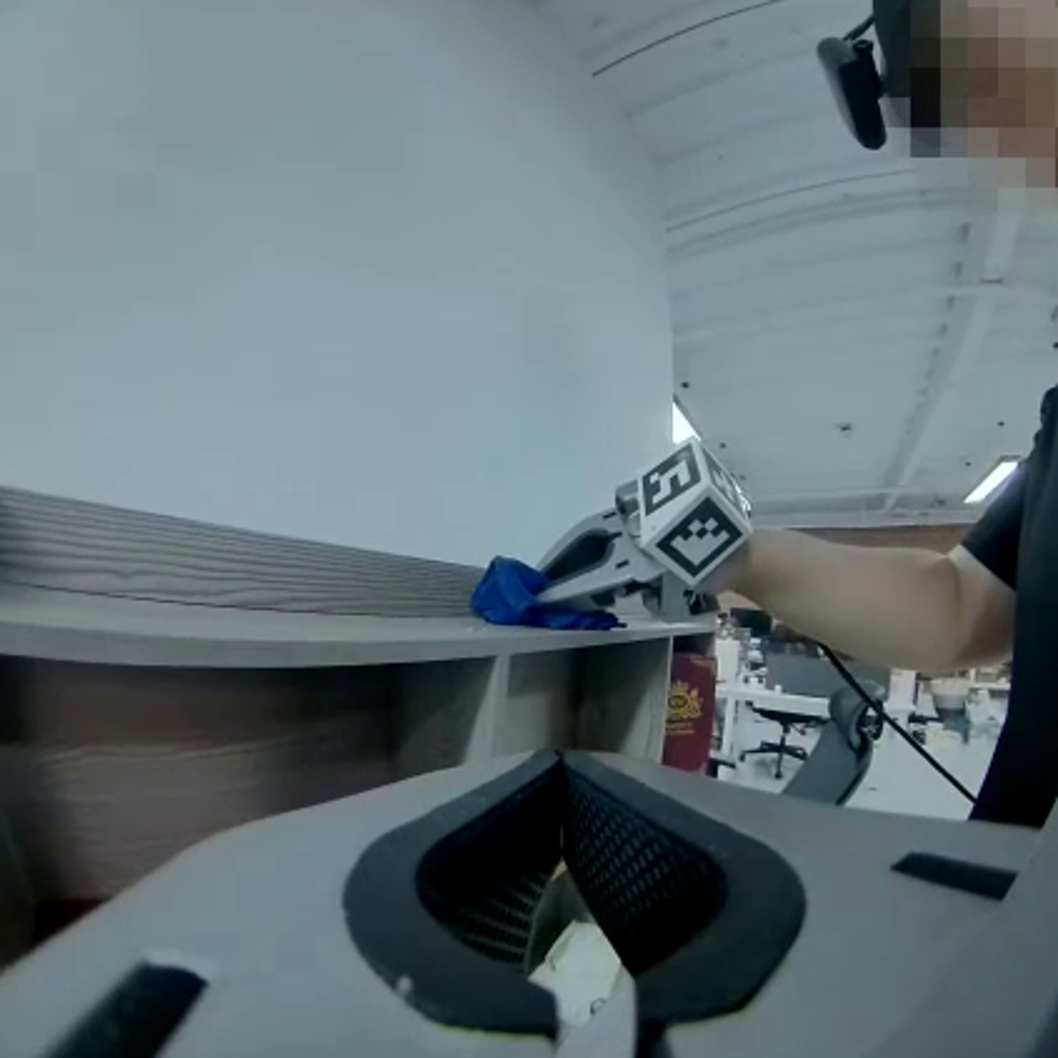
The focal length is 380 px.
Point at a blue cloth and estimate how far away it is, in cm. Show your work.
Pixel: (508, 589)
Edge pixels: (481, 582), (592, 629)
Apparent size = √((592 - 481)² + (629 - 582)²) = 121 px
True size ≈ 11.0 cm
Depth = focal length · true size / apparent size = 380 · 11.0 / 121 = 34.5 cm
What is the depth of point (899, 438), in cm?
263.4
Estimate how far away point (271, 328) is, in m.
0.225
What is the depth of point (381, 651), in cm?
16.8
